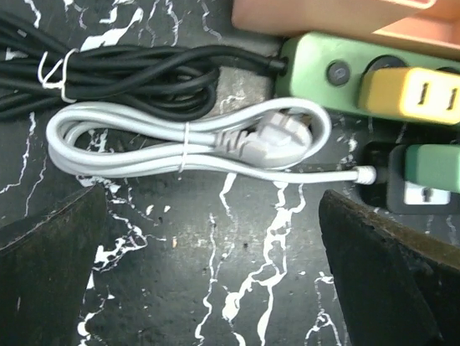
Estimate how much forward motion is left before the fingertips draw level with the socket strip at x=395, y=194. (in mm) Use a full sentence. In the gripper's forward direction, the gap from the tips to the socket strip at x=395, y=194 measures 49 millimeters.
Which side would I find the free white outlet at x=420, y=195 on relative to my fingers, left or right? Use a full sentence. To bring the tool in line with the free white outlet at x=420, y=195, nudge it right.
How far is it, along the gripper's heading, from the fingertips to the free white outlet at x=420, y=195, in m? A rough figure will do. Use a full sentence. The approach-axis offset between the TCP and the free white outlet at x=420, y=195 is 0.05 meters.
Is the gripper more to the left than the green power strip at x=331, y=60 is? Yep.
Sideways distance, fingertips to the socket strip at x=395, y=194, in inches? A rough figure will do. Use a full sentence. The lateral offset of the socket strip at x=395, y=194 from the gripper fingertips is 5 inches right.
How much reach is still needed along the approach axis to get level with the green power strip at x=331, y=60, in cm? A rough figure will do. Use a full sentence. For the fingertips to be even with the green power strip at x=331, y=60, the arm must advance 11 centimeters.
